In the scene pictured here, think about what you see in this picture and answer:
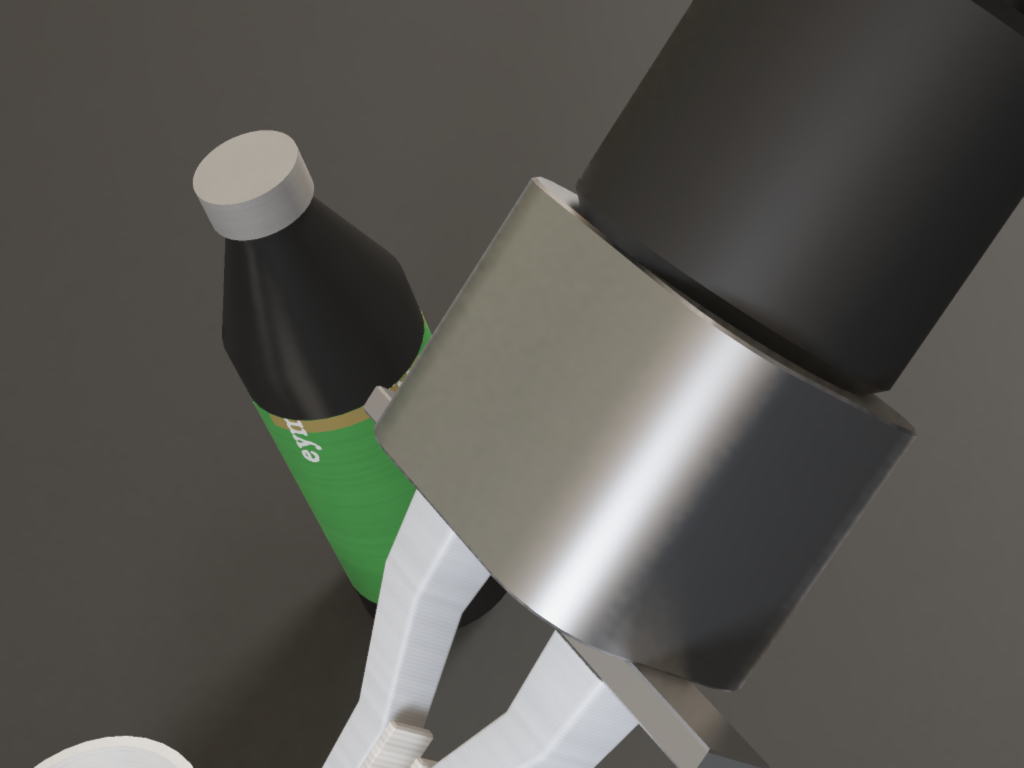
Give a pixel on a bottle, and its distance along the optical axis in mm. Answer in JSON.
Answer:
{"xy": [318, 344], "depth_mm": 532}

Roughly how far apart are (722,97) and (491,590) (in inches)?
13.37

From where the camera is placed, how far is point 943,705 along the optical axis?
0.55m

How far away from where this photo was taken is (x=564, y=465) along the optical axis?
0.991ft

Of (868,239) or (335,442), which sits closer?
(868,239)

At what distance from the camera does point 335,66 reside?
860mm

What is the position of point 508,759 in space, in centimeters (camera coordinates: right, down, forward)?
(-0.1, 6.3, 32.3)

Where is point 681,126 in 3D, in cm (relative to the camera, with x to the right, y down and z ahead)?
(2.7, -4.1, 30.3)

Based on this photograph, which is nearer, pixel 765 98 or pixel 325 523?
pixel 765 98

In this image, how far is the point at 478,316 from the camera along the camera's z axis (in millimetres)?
328

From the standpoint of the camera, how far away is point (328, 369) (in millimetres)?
535

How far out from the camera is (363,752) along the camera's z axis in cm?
35.1

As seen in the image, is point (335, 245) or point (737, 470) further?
point (335, 245)

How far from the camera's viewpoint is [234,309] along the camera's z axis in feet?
1.76

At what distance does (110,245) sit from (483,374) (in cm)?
52.2

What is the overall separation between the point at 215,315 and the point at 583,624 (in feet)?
1.59

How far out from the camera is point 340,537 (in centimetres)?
59.4

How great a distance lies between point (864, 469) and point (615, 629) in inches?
1.93
